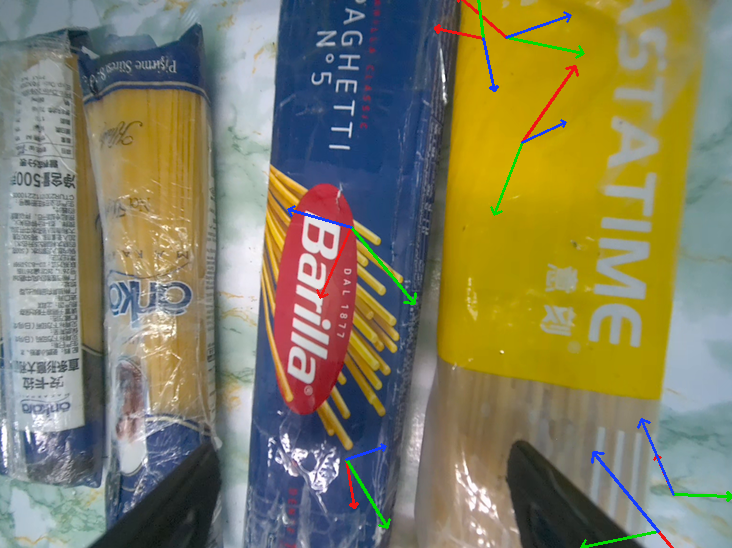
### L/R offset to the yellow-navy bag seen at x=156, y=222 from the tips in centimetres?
Left: 10.4 cm

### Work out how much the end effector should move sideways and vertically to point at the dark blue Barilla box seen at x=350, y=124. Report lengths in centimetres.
Left: 0.3 cm, up: 8.2 cm

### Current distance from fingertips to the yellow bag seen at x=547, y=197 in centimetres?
Approx. 10.0 cm

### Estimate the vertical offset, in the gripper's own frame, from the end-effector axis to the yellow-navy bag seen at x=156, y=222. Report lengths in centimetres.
Up: 3.8 cm

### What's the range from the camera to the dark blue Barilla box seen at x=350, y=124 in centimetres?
Approx. 12.3 cm

